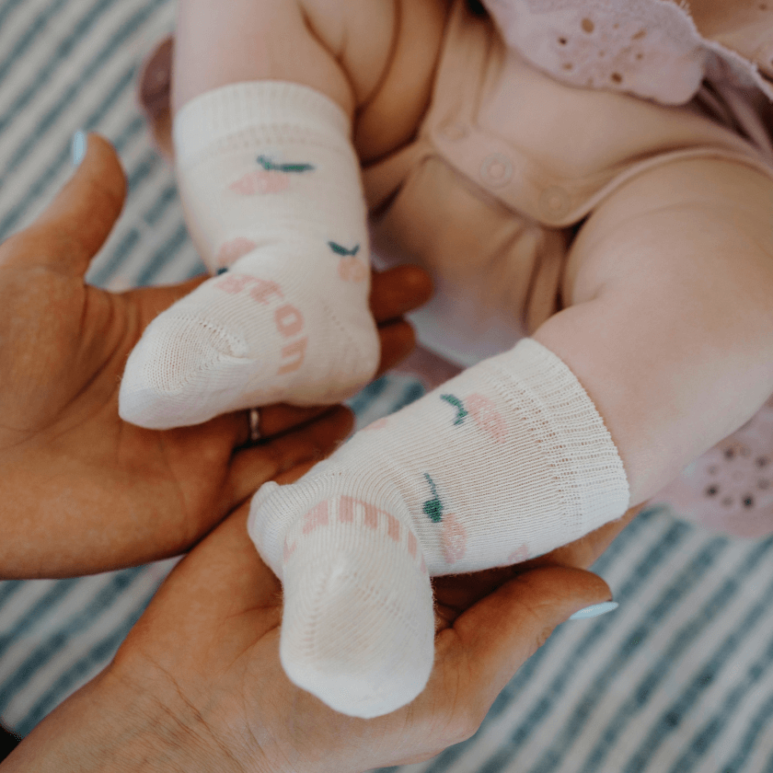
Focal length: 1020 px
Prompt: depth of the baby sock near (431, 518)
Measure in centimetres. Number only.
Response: 26.8

